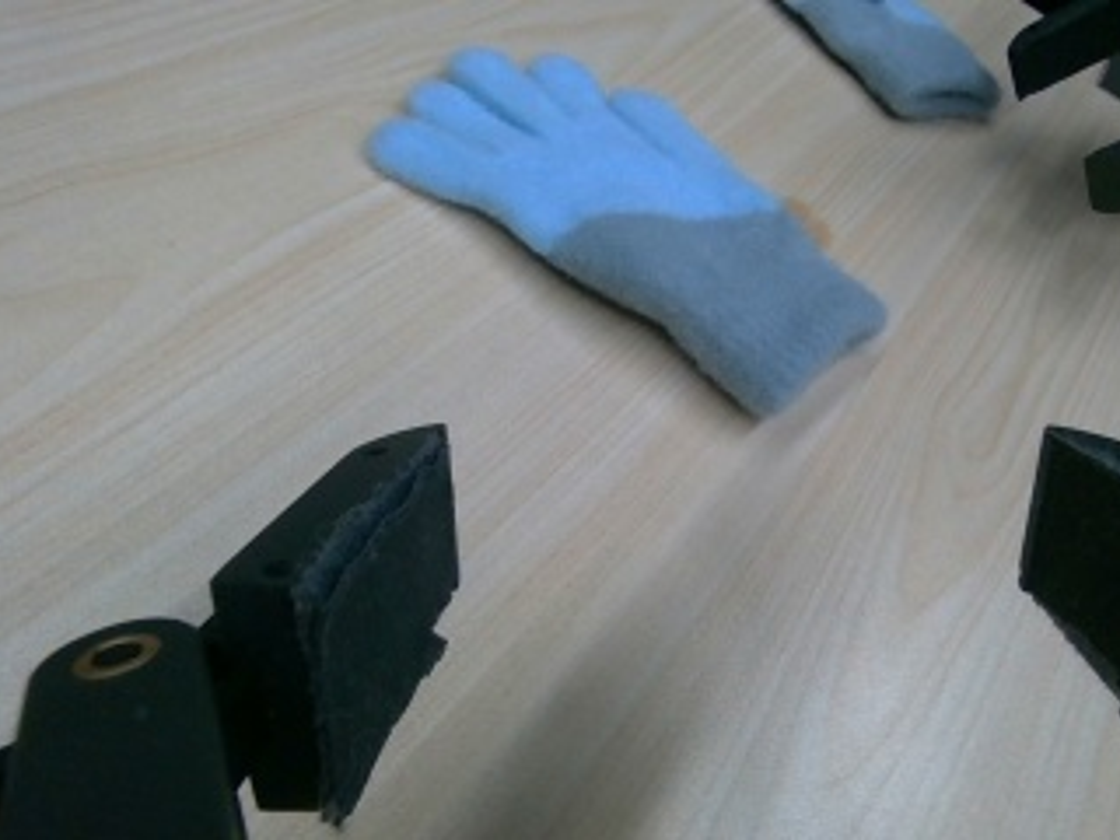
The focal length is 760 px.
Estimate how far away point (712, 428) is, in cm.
17.5
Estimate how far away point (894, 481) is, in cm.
18.3
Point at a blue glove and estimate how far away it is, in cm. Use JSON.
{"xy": [586, 166], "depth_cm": 19.6}
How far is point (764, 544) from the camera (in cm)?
16.2
